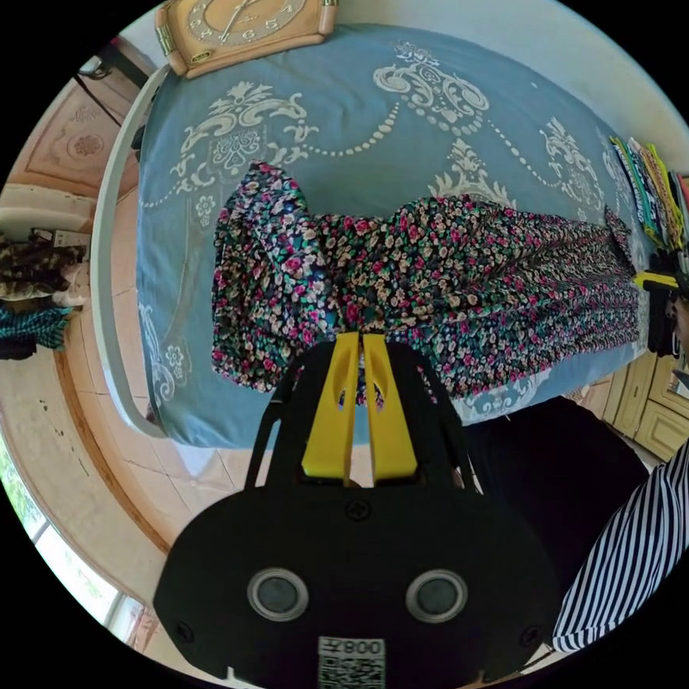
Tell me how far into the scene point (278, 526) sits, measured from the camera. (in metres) 0.043 m
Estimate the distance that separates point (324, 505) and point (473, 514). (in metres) 0.040 m
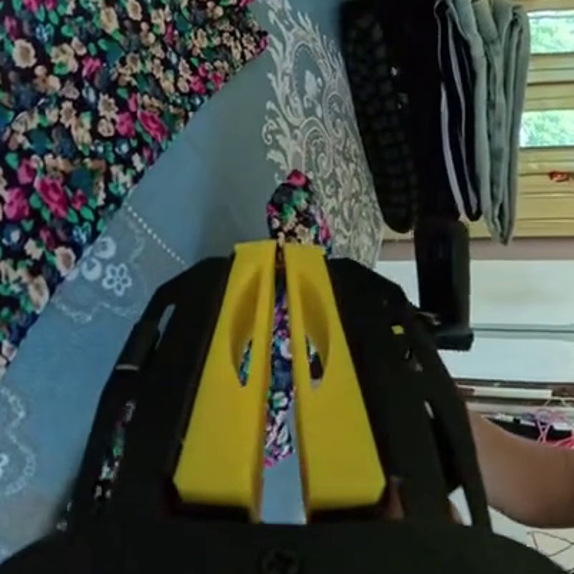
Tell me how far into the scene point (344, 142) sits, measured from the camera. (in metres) 0.633 m
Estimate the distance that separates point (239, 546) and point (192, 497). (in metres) 0.016 m
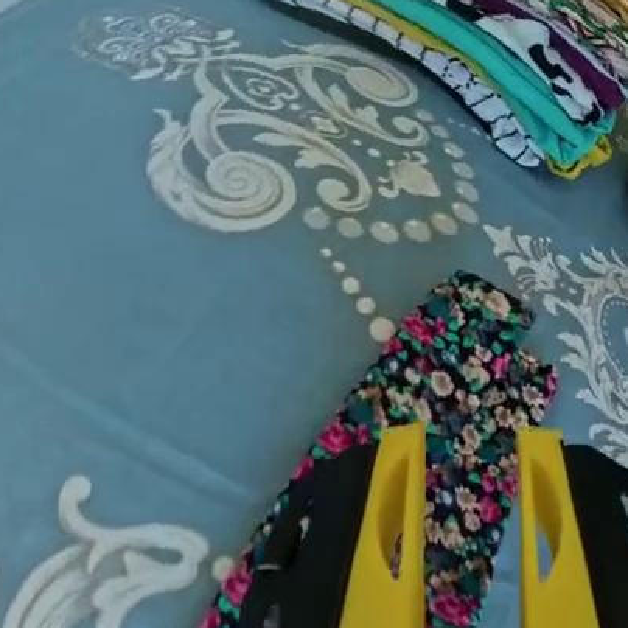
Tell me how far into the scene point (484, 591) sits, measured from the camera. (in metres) 0.208 m
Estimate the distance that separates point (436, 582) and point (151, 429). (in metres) 0.183 m
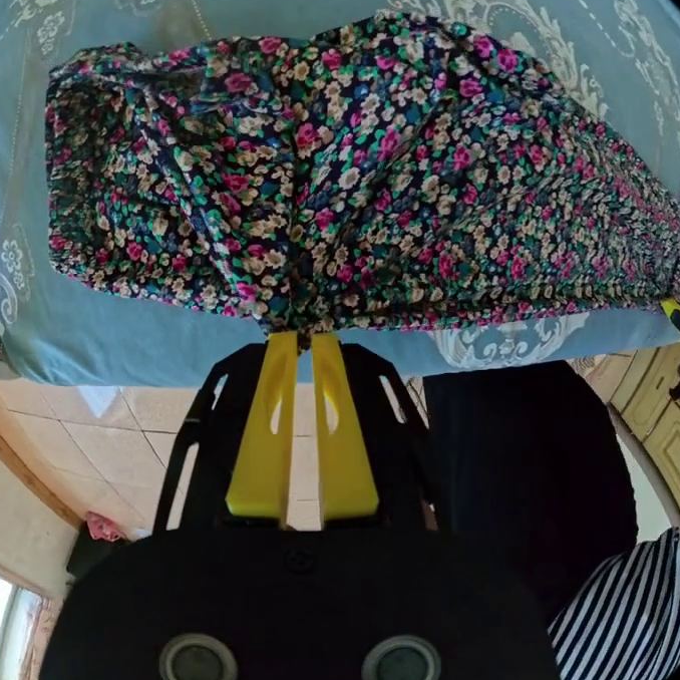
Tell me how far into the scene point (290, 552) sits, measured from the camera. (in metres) 0.046 m
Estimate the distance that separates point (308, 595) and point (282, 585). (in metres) 0.005 m
